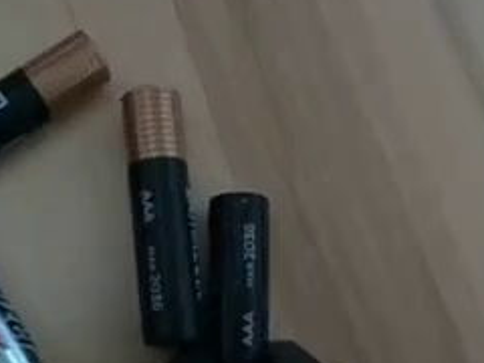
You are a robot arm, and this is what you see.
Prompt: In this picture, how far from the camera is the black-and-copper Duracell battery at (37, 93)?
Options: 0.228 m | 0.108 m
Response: 0.108 m

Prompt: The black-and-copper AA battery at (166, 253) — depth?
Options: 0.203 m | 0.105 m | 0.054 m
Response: 0.105 m

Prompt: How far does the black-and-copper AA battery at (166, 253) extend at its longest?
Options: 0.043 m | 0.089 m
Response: 0.043 m

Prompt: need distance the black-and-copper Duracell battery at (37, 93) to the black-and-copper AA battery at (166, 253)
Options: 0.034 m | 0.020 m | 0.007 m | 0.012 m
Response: 0.034 m

